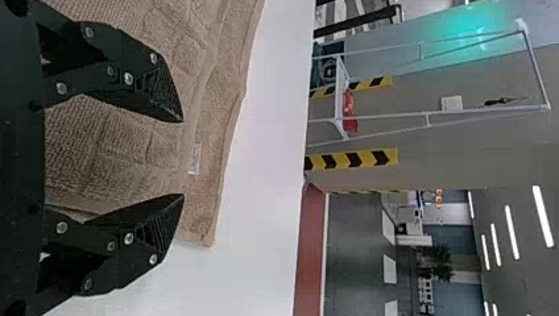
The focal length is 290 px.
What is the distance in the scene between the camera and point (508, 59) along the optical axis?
73.06 inches

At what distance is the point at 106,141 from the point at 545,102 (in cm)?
197.1

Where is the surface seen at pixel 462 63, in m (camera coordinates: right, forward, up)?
(1.252, 1.993, 0.654)

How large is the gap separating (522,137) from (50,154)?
213.5 cm

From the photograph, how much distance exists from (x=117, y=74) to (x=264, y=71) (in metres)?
0.252

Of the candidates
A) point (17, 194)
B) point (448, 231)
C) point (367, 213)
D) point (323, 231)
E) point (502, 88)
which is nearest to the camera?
point (17, 194)

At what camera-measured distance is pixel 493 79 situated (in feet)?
6.057

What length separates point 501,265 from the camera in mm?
7815

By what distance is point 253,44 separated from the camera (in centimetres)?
35.1

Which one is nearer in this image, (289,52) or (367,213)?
(289,52)

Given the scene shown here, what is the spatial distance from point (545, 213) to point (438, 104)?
4.537 m

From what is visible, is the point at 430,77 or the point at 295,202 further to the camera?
the point at 430,77

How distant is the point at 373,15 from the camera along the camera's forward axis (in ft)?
6.209

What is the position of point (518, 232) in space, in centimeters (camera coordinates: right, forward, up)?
(525.2, 633.9, -169.4)

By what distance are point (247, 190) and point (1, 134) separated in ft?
0.759

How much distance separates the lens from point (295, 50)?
18.29 inches

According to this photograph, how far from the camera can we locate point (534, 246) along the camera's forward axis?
5.482 meters

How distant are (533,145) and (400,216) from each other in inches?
265.01

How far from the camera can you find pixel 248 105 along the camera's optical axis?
0.331m

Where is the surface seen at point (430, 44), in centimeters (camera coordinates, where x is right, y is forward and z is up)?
(110.4, 213.9, 85.0)

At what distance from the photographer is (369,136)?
78.74 inches

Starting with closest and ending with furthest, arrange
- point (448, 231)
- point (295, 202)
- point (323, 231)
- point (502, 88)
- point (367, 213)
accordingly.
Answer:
1. point (295, 202)
2. point (502, 88)
3. point (323, 231)
4. point (367, 213)
5. point (448, 231)
